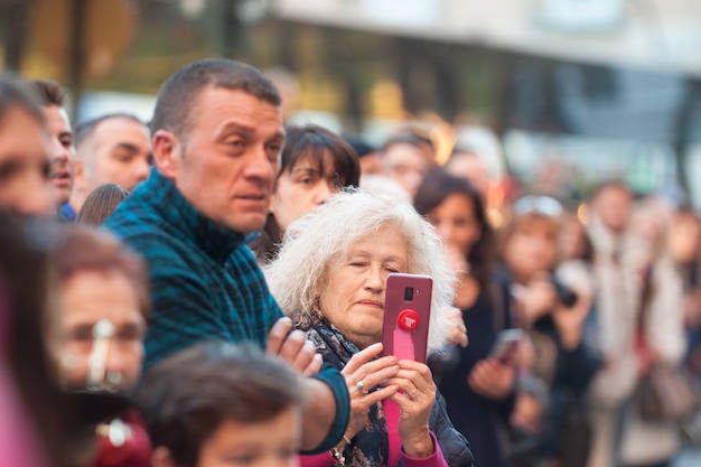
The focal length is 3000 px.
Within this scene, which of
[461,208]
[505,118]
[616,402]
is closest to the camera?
[461,208]

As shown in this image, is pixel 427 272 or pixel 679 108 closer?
pixel 427 272

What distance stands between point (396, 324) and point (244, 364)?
239 cm

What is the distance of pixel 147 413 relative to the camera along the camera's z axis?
384 centimetres

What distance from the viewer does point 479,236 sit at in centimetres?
1115

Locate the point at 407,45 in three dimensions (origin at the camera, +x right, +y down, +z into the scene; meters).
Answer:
(0.53, -1.78, 28.36)

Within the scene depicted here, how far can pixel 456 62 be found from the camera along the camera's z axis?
96.9 feet

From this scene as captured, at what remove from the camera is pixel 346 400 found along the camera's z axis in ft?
16.0

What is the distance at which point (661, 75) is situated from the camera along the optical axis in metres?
36.2

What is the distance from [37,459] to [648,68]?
1344 inches

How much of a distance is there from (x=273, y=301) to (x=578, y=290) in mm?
9278

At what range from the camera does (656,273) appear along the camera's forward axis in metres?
17.9

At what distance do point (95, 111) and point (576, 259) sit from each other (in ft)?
17.4

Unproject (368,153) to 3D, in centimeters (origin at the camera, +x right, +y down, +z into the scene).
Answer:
(7, -30, 1149)

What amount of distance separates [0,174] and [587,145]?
31415mm

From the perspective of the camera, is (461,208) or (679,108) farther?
(679,108)

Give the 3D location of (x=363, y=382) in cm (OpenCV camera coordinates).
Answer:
(3, 30, 594)

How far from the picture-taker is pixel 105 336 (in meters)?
3.57

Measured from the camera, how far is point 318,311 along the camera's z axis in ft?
23.5

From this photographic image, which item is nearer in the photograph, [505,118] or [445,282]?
[445,282]

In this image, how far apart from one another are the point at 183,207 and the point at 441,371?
15.6 ft

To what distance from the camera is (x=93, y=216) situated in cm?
666

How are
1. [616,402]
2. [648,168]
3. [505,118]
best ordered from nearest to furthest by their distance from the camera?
[616,402]
[505,118]
[648,168]
